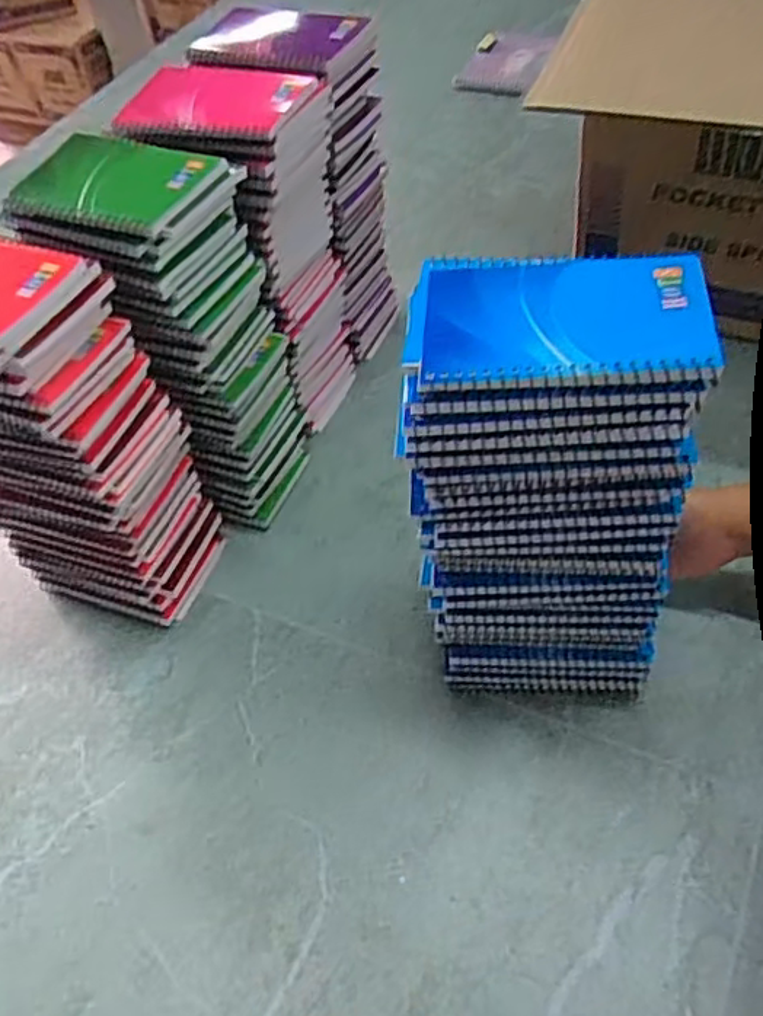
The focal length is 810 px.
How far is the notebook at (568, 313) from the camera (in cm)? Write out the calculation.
Edges: (417, 323), (715, 321)
Actual size ~ 14.1 cm
Size in pixels = sqrt((715 - 417)**2 + (323 - 321)**2) = 298 px
Distance from the camera = focal length * actual size / size in pixels = 810 * 14.1 / 298 = 38.3 cm
